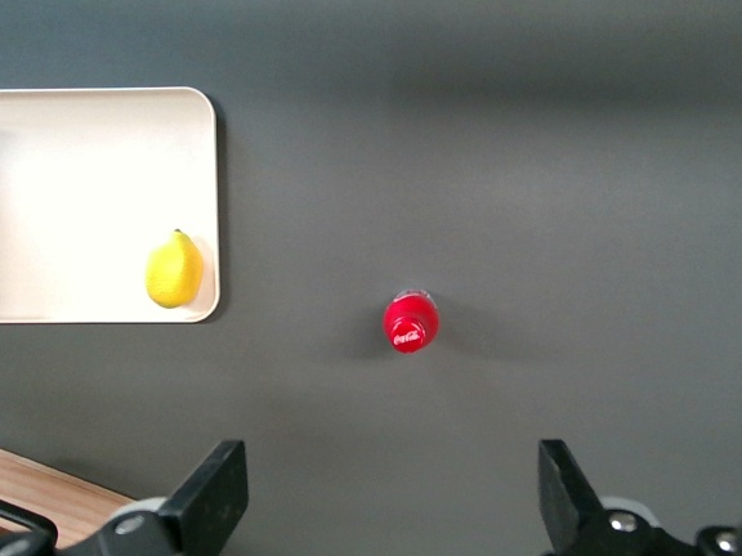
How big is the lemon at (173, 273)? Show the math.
Real span ≈ 6.8 cm
Opposite edges: (150, 296), (197, 251)
Span in the image = √((197 − 150)² + (296 − 251)²) = 65 px
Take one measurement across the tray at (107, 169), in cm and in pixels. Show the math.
Real span ≈ 26.8 cm
Opposite edges: (109, 89), (109, 322)
Span in the image = 322 − 89 = 233 px
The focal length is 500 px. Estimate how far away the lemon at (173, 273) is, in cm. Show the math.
Depth = focal length × real span / span in the image = 500 × 6.8 / 65 = 52.3 cm
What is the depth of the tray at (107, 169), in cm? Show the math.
Depth = focal length × real span / span in the image = 500 × 26.8 / 233 = 57.5 cm
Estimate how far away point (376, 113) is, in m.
0.56
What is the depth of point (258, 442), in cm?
57.8
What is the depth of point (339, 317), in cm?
57.0
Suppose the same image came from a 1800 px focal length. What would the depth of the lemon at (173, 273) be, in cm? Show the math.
Depth = focal length × real span / span in the image = 1800 × 6.8 / 65 = 188.3 cm
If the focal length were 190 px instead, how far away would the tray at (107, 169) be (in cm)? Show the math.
Depth = focal length × real span / span in the image = 190 × 26.8 / 233 = 21.9 cm
